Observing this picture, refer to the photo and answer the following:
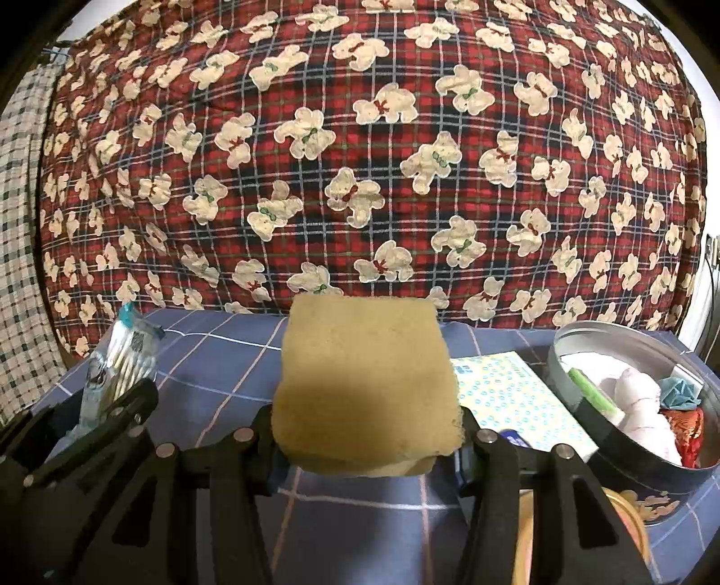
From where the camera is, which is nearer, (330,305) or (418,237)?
(330,305)

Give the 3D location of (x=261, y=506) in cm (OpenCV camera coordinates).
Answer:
(-6.7, 12.9, 13.9)

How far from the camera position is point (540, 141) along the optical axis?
268 millimetres

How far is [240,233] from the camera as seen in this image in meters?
0.337

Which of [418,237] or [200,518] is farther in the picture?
[418,237]

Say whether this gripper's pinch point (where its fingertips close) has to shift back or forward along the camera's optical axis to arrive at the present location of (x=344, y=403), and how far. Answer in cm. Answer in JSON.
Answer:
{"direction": "back", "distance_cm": 5.2}

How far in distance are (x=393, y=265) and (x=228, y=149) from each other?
0.272 meters

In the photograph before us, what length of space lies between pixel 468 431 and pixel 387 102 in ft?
1.111

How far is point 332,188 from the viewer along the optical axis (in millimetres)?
310

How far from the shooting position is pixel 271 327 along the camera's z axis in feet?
1.205

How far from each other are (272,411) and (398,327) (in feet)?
0.168

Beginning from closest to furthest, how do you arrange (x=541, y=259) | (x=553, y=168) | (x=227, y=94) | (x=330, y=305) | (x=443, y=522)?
(x=330, y=305) < (x=443, y=522) < (x=227, y=94) < (x=553, y=168) < (x=541, y=259)

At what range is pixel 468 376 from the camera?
0.198 m

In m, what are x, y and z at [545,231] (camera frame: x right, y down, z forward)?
(0.264, -0.115, 0.327)

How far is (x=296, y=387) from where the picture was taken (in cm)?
7.8

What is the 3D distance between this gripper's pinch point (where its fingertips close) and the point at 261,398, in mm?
155

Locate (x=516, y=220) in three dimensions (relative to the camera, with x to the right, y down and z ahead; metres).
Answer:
(0.209, -0.123, 0.322)

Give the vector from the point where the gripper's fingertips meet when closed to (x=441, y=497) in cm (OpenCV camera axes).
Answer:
(5.2, 9.2, 2.3)

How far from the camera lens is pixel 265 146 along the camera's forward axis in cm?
28.5

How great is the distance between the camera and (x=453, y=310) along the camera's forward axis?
0.394 meters

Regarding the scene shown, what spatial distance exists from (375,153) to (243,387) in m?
0.298

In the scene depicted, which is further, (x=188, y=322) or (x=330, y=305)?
(x=188, y=322)

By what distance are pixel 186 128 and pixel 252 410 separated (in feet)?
1.258

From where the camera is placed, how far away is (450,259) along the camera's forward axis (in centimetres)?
35.0

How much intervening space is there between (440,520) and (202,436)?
0.195m

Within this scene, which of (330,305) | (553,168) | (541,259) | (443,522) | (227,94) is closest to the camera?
(330,305)

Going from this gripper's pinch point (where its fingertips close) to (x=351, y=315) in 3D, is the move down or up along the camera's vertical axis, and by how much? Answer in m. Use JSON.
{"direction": "up", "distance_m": 0.035}
